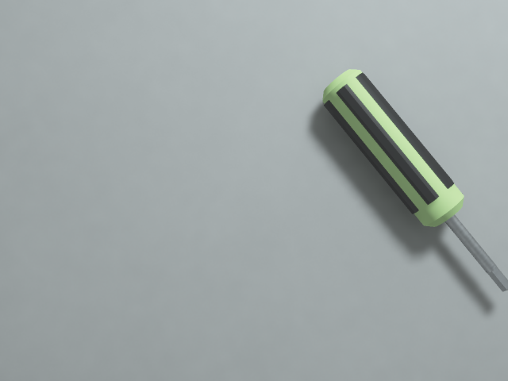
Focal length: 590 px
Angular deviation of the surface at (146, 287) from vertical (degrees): 90
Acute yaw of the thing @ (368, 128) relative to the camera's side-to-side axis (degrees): 52
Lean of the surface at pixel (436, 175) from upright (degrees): 84
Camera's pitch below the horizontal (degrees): 82
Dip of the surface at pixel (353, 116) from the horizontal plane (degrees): 54
